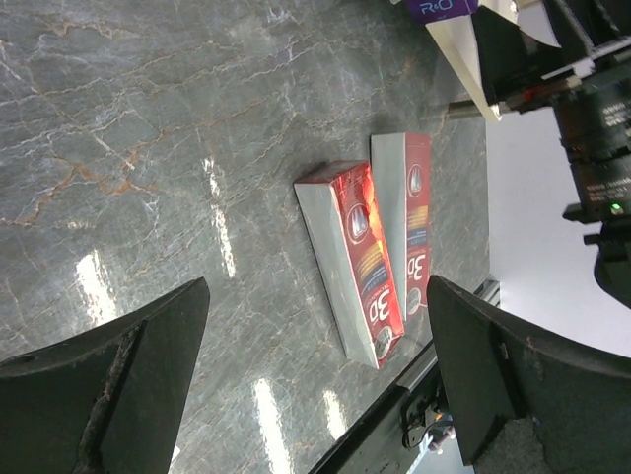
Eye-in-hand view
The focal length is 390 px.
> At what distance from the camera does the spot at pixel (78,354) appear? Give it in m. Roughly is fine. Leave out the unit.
0.08
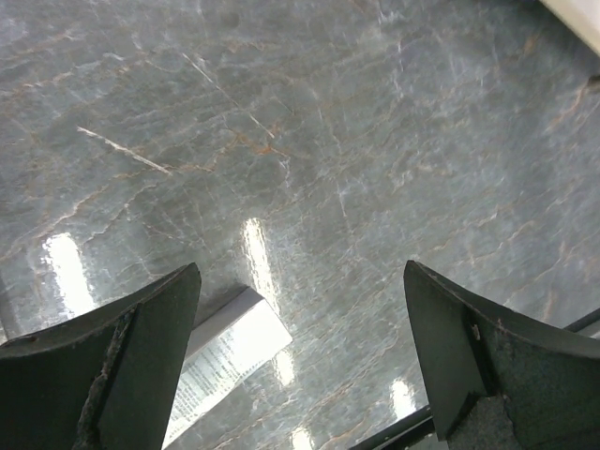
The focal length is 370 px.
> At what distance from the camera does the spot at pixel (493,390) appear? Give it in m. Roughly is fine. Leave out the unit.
0.08
